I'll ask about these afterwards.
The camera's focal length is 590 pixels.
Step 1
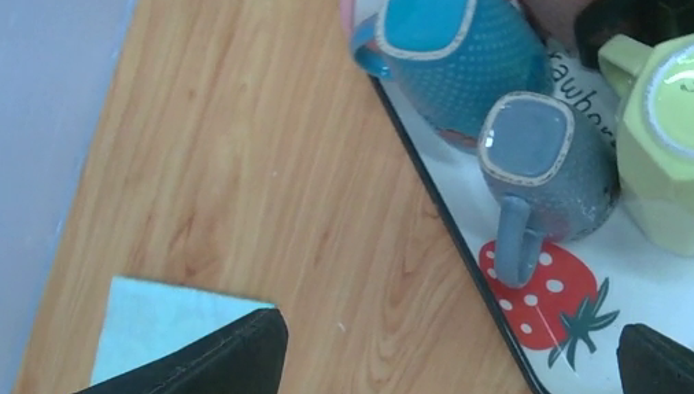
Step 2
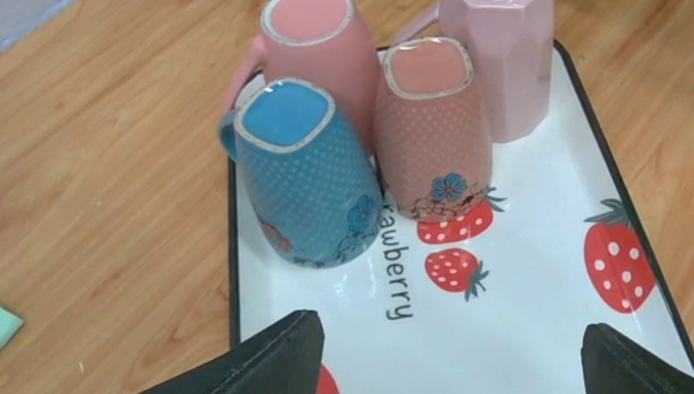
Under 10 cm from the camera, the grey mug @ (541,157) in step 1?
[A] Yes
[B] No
B
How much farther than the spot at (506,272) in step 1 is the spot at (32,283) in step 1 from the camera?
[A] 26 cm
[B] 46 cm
A
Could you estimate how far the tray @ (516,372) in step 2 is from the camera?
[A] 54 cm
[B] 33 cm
B
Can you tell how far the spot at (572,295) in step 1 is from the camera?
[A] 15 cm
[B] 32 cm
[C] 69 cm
B
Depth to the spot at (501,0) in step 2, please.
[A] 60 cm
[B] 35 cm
B
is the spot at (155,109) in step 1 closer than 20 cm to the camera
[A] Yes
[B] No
B
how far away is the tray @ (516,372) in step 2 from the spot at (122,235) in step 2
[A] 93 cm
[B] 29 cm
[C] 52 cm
B
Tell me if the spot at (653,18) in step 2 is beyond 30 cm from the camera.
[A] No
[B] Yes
B
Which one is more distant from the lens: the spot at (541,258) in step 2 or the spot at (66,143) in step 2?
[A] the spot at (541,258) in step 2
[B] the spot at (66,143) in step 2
B
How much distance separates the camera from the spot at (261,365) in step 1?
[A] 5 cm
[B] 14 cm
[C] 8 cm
B
